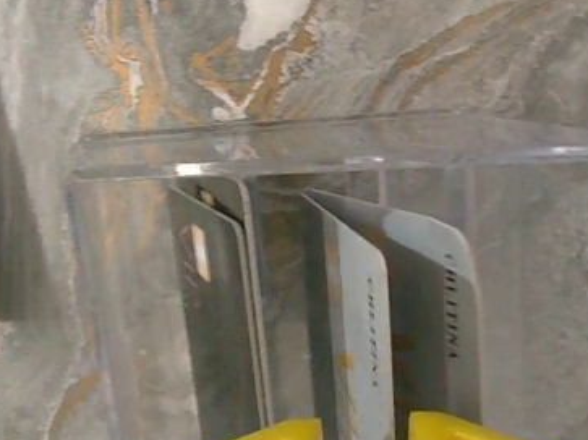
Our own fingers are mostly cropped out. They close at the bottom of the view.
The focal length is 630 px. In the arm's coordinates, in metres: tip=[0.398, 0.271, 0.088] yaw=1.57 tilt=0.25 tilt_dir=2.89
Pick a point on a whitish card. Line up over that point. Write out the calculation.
Whitish card: at (360, 325)
Spot straight below the gripper: (361, 431)
Error right in the picture ≈ 0.000 m
Error up in the picture ≈ 0.017 m
Picture right, in the arm's axes = (cos(yaw), sin(yaw)) = (cos(1.57), sin(1.57)) = (0.001, 1.000)
Picture up, in the arm's axes = (-sin(yaw), cos(yaw)) = (-1.000, 0.001)
Move = error right · picture right + error up · picture up = 0.000 · (0.001, 1.000) + 0.017 · (-1.000, 0.001) = (-0.017, 0.000) m
Goal = tip + move = (0.398, 0.271) + (-0.017, 0.000) = (0.381, 0.271) m
Length of the move = √((-0.017)² + 0.000²) = 0.017 m
Lined up before moving (within 0.02 m)? 0.017 < 0.02, so yes
